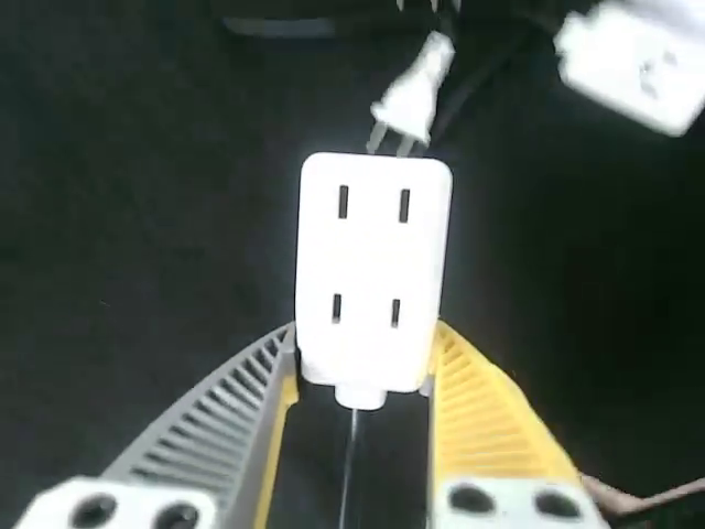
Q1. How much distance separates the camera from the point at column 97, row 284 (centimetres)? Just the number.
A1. 24.3

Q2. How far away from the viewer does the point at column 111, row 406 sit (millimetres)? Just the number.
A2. 267

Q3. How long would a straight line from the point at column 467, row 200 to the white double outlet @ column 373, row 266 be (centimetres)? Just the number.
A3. 12.8

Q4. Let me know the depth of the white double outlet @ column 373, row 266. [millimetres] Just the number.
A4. 104

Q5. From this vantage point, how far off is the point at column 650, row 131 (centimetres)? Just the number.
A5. 20.6

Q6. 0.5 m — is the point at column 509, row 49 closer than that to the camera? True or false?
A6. true

